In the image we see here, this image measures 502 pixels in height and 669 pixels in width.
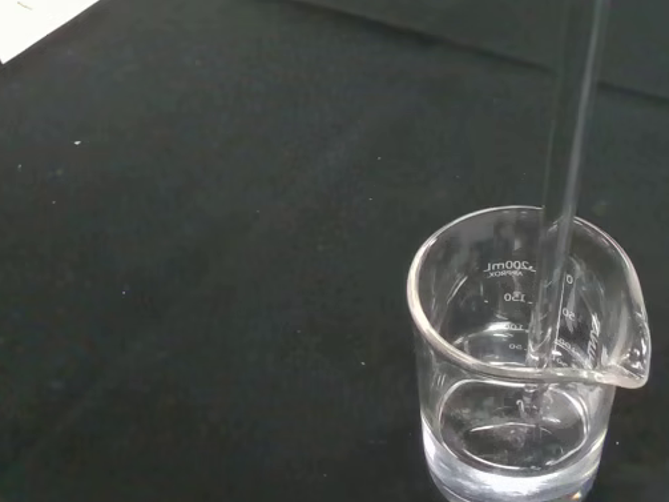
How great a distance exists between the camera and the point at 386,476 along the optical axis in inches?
12.15

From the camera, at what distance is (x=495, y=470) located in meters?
0.262

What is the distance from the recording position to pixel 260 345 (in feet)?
1.178

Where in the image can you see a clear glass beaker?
[524,376]

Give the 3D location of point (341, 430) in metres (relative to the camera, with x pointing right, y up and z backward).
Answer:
(0.003, -0.072, -0.324)

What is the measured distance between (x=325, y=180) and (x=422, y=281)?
0.189 m

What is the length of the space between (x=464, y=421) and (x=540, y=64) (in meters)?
0.284

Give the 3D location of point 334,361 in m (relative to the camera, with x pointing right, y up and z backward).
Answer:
(0.000, -0.048, -0.348)

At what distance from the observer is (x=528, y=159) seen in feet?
1.390

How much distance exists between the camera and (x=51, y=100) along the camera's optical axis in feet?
1.669

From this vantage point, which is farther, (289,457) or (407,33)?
(407,33)

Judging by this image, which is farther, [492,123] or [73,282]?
[492,123]

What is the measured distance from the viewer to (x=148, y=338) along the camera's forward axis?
14.53 inches

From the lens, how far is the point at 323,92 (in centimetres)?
48.4

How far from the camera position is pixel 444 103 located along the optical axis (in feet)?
1.523

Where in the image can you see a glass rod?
(568,164)

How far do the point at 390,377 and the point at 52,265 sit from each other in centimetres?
18.2

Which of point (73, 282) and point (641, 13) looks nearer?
point (73, 282)

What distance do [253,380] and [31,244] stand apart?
0.151m
